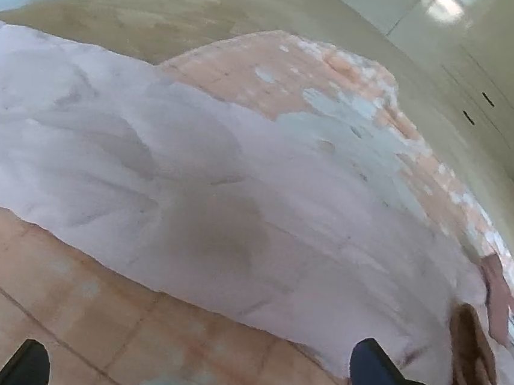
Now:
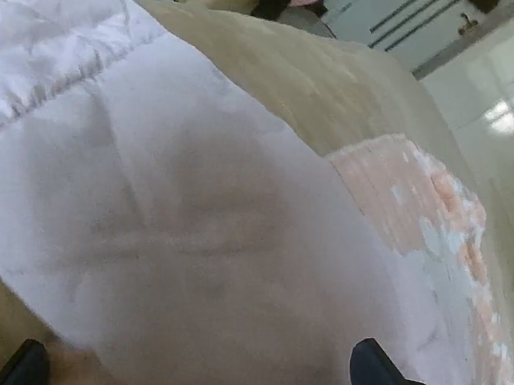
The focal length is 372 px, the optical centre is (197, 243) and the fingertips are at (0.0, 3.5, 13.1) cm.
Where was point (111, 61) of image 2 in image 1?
out of view
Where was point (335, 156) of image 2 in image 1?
[176, 59]
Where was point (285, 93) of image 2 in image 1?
[129, 31]
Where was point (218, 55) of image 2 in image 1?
[62, 25]
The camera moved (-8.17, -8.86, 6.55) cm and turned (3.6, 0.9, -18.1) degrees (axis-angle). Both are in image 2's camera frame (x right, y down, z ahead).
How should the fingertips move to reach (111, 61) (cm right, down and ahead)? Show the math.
Same point in image 1: out of view, so can't triangulate
Estimated depth ≈ 14.0 cm
Right of the camera ≈ -3.6 cm
Down from the camera ≈ -7.7 cm
From the fingertips = (right, down, depth) − fingertips = (-3.6, -7.7, 14.0) − (0.0, 3.5, 13.1) = (-3.6, -11.2, 0.9) cm
If I closed now, would that point be between the fingertips? no
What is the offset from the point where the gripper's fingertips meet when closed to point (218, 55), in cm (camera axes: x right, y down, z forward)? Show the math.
Same point in image 1: (62, 25)
Lens distortion: too large to triangulate
Estimated depth ≈ 25.2 cm
Right of the camera ≈ 1.5 cm
Down from the camera ≈ -14.1 cm
From the fingertips = (right, down, depth) − fingertips = (1.5, -14.1, 25.2) − (0.0, 3.5, 13.1) = (1.5, -17.6, 12.1) cm
If I closed now, would that point be between the fingertips? no
